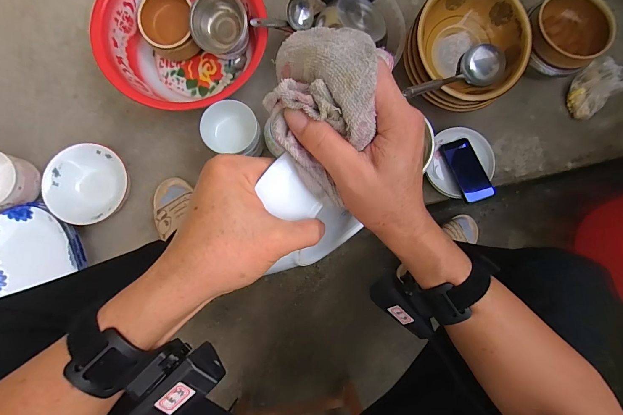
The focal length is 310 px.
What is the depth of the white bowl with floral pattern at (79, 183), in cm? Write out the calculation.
Endpoints: (41, 184), (128, 183)
Real span: about 20.2 cm
Span in the image = sqrt((128 - 41)^2 + (184 - 183)^2) = 87 px
Distance from the camera = focal length * real span / span in the image = 310 * 20.2 / 87 = 72.0 cm
